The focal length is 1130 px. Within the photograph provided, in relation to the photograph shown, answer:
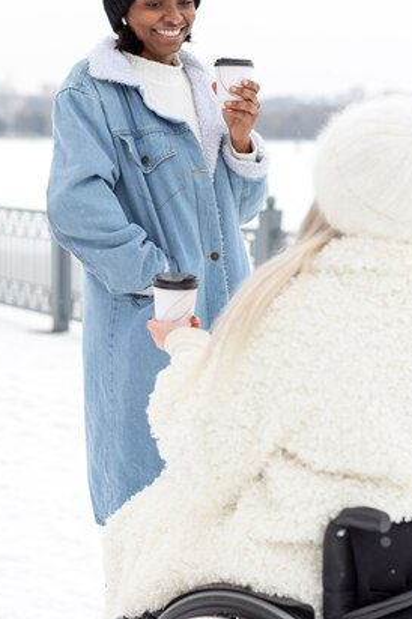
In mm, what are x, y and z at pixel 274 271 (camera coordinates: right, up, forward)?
(98, 55, 1615)

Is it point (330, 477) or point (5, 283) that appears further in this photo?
point (5, 283)

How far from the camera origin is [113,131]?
2220 mm

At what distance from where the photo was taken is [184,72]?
2402 mm

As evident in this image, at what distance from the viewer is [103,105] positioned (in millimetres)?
2221

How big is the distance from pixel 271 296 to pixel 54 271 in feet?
21.2

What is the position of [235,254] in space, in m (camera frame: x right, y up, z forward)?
(0.06, 0.12, 2.39)

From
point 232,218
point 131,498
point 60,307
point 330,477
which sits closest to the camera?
point 330,477

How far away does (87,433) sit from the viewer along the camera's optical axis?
2.35 meters

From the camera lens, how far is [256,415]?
1573 mm

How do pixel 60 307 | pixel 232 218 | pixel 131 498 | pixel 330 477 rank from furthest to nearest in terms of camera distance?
pixel 60 307
pixel 232 218
pixel 131 498
pixel 330 477

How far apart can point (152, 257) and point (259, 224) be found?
4.27 meters

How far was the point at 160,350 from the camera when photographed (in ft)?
7.36

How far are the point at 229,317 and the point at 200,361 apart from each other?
0.29 ft

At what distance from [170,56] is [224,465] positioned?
1059 millimetres

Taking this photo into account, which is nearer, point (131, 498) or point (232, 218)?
point (131, 498)

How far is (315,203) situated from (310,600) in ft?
1.84

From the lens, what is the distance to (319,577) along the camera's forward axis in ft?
5.15

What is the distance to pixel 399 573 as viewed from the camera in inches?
61.9

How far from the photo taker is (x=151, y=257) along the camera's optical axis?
2166 millimetres

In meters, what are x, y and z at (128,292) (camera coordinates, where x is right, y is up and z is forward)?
(-0.15, 0.03, 2.21)

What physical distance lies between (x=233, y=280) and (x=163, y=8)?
1.89ft

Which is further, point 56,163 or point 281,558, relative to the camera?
point 56,163
